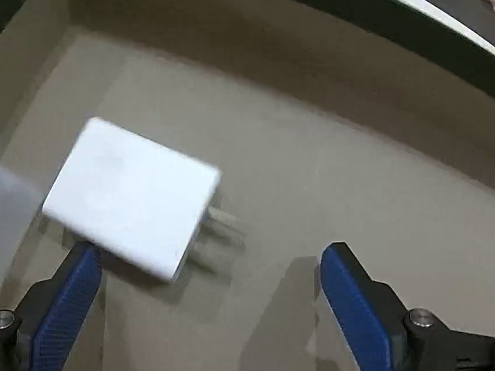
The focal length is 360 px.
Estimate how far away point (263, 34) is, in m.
0.137
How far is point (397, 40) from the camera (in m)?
0.116
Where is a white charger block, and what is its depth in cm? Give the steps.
Position in the image: (132, 191)
Edge pixels: (105, 250), (158, 144)
Span in pixels = sqrt((158 - 105)^2 + (250 - 144)^2) = 119 px
Physical span ≈ 3.7 cm
Depth = focal length * physical span / span in pixels = 360 * 3.7 / 119 = 11.2 cm
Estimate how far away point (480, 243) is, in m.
0.128
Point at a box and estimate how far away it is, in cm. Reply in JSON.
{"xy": [370, 15], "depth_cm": 11.3}
